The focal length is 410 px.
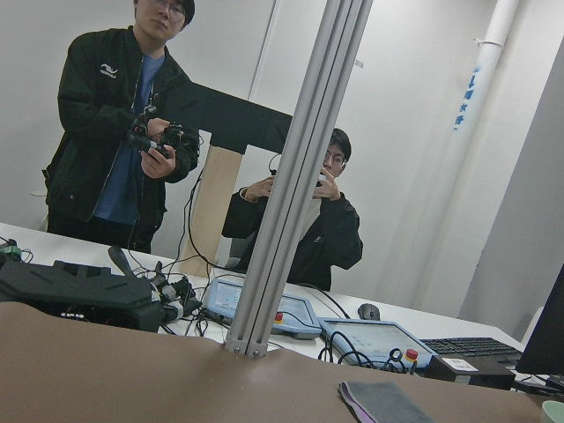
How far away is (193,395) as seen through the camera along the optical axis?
1.754ft

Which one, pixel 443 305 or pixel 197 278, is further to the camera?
pixel 443 305

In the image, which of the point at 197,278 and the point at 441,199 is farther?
the point at 441,199

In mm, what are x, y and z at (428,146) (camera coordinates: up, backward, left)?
(444, -2710, -966)

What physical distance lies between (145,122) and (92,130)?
0.656 ft

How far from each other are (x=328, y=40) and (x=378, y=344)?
0.778 metres

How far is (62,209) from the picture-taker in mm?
1452

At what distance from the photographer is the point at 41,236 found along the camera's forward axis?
1205 millimetres

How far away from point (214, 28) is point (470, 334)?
76.03 inches

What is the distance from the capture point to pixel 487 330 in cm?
155.5

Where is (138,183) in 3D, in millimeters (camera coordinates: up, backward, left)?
(113, -1531, 536)

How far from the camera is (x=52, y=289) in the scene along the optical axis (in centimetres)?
65.9

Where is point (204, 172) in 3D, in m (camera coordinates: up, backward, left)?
(0.122, -1.203, 0.230)

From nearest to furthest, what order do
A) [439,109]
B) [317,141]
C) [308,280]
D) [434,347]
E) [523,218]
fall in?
1. [317,141]
2. [434,347]
3. [308,280]
4. [523,218]
5. [439,109]

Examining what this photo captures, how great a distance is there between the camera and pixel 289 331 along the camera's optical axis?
998 millimetres

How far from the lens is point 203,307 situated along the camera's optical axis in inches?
40.63

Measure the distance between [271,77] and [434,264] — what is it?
148.2 centimetres

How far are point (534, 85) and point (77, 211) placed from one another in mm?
2220

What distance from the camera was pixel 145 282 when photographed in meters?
0.795

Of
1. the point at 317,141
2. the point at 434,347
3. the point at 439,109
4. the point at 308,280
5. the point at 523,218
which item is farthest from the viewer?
the point at 439,109

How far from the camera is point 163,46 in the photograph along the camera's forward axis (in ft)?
4.982

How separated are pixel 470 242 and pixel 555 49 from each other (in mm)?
1057

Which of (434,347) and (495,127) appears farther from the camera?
(495,127)
